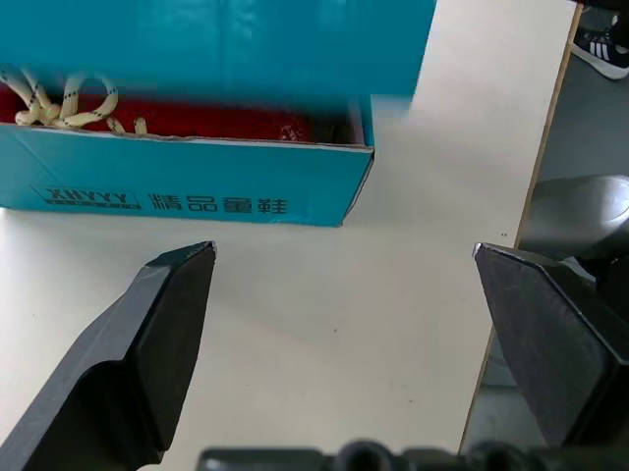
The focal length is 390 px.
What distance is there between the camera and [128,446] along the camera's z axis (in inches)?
2.54

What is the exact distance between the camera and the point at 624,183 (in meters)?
0.361

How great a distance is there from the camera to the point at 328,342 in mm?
224

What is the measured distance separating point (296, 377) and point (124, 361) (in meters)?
0.168

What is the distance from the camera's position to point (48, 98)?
172 millimetres

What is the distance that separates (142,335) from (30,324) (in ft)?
0.652

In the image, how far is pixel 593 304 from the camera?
0.223 feet

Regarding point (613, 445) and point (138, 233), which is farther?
point (138, 233)

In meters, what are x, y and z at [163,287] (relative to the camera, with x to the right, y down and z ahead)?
(-0.028, 0.009, 0.072)

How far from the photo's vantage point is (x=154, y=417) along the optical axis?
66mm

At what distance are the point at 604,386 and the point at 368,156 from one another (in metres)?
0.132

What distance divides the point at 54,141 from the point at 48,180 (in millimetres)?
37

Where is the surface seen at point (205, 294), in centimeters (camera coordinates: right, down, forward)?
(-2.6, 1.4, 9.5)

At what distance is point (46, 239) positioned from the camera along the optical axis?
0.230 meters

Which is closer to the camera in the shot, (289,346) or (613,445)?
(613,445)

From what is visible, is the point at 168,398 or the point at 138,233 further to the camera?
the point at 138,233

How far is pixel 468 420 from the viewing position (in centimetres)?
21.6
